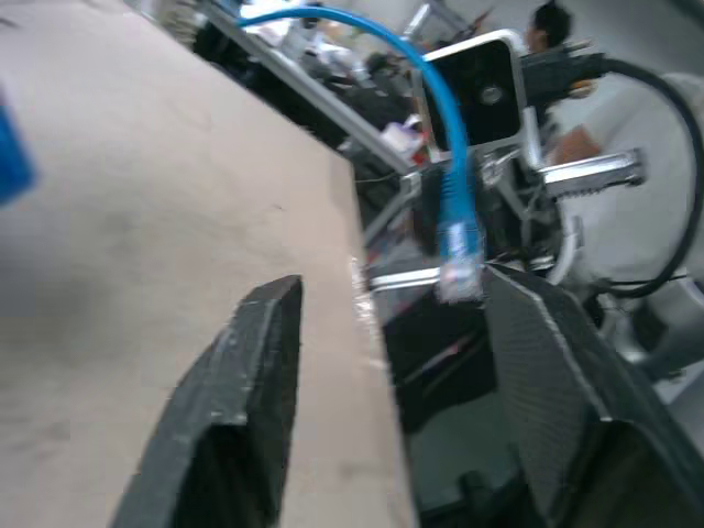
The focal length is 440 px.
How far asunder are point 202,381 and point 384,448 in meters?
0.211

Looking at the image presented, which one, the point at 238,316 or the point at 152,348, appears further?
the point at 152,348

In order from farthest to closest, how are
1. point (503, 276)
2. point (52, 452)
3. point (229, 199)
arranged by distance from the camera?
point (229, 199) > point (52, 452) > point (503, 276)

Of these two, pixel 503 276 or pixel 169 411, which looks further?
pixel 503 276

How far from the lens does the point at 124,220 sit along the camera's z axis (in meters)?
0.262

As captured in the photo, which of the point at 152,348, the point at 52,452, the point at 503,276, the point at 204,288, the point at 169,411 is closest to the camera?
the point at 169,411

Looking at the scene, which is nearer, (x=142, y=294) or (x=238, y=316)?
(x=238, y=316)

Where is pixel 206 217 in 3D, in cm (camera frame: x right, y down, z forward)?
(-11.1, -3.7, 33.1)

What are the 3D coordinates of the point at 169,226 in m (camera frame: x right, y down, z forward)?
(-0.123, -0.027, 0.291)

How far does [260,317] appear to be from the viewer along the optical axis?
2.94 inches

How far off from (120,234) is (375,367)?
0.186m

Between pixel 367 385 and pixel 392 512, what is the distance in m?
0.084

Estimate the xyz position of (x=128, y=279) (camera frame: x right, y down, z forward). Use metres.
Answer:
(-0.118, 0.008, 0.226)

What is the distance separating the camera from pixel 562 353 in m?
0.065

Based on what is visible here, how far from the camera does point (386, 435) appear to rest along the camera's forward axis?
0.858 ft

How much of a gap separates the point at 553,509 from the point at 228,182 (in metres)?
0.380

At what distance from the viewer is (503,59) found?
0.203 m

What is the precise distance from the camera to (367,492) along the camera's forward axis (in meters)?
0.219

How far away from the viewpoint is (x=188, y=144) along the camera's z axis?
1.343ft

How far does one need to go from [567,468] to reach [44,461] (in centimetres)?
15.8

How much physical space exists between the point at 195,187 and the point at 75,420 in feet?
0.770

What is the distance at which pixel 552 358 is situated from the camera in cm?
6.7

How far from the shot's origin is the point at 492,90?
209mm
